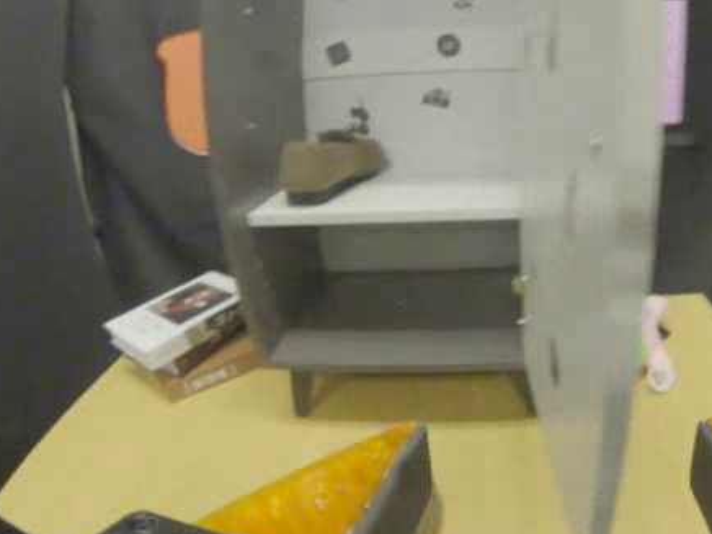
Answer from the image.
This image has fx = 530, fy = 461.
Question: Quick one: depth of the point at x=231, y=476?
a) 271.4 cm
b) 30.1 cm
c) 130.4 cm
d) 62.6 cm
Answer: d)

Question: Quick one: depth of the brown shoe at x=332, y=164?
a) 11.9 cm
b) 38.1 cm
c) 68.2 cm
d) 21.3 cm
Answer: c)

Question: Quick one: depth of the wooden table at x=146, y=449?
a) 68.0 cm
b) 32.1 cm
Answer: a)

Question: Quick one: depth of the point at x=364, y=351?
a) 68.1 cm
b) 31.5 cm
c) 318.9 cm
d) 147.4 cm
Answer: a)

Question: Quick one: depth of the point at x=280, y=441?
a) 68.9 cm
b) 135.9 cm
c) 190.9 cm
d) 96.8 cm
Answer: a)

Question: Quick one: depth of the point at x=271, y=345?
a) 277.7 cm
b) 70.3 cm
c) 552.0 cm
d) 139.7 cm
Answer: b)

